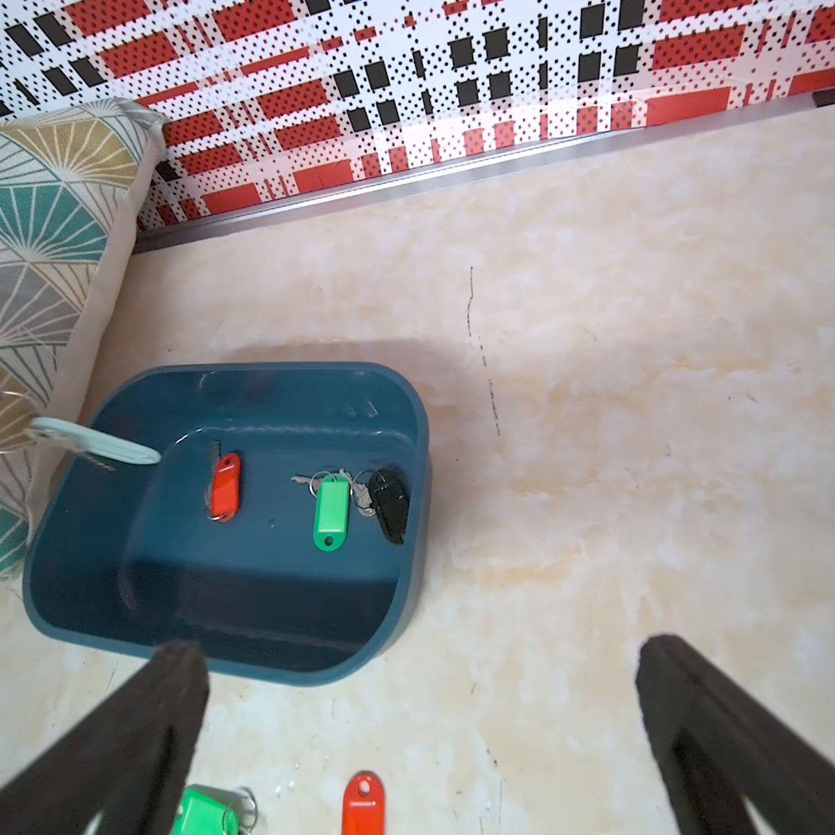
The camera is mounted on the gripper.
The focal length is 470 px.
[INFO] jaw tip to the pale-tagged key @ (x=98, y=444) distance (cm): 28
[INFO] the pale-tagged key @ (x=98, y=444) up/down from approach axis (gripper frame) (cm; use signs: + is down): 6
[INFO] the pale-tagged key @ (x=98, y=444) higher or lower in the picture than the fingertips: higher
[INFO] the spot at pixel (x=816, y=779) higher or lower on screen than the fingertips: lower
